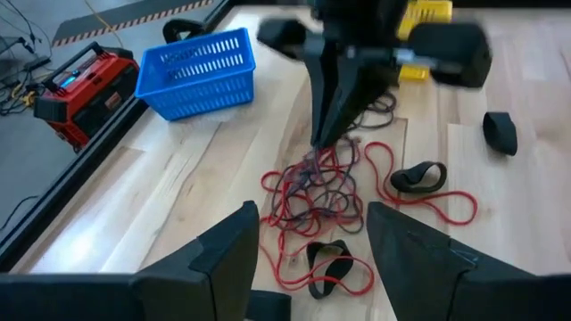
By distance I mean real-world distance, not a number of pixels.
The segment joining the point at (503, 230) and the point at (113, 50) has a length of 1799 millimetres.
The distance separating the point at (117, 143) and the point at (246, 298) is roughly 374 millimetres.
From where the picture was taken, the point at (246, 298) is about 85 millimetres away.
The point at (113, 50) is farther from the camera than the point at (117, 143) by 1125 millimetres.
The real-world distance between the point at (95, 45) and the point at (119, 94) is approximately 264 millimetres.
The distance between the lens and the point at (95, 45) is 1453 millimetres.
For the point at (418, 237) versus the point at (119, 94), closer to the camera is the point at (418, 237).
In this image, the depth of the point at (503, 230) is roughly 250 millimetres.
